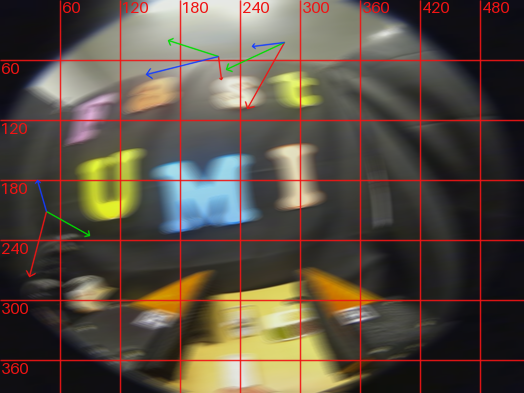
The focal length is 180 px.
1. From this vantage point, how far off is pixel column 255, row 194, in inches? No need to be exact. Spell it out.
Twenty-seven inches.
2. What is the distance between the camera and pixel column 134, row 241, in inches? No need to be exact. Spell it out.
Twenty-one inches.
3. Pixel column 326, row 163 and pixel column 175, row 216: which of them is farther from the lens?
Pixel column 326, row 163.
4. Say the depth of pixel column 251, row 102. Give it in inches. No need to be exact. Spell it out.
Twenty-seven inches.
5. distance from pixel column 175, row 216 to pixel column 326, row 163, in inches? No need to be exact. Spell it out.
Twenty-seven inches.
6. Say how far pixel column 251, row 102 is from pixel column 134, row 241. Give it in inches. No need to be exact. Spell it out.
Thirty-three inches.
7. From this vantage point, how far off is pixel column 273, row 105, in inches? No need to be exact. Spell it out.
Twenty-eight inches.
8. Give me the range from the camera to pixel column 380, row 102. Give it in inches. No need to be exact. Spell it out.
Twenty-two inches.
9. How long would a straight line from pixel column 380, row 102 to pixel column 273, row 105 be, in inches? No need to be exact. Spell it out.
Twenty-one inches.
